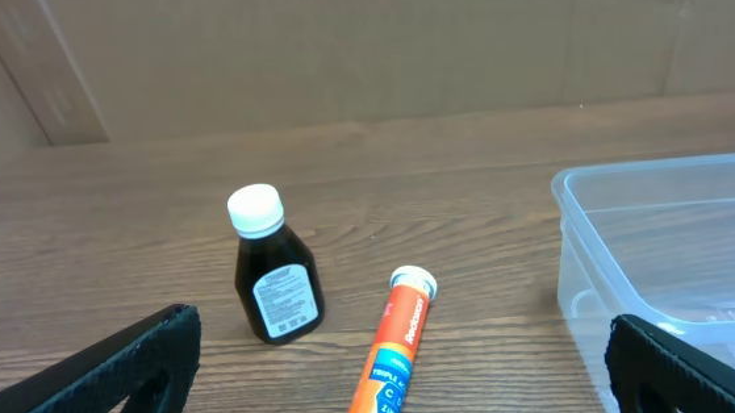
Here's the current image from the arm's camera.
Q1. If the camera pans steadily, which direction, left or right, makes the white cap near (257, 211) drop out of view soonest?
A1. right

Q2. Hooking the white cap near (257, 211) and towing it rightward across the picture would take it which way, toward the centre or away from the centre?
A2. toward the centre

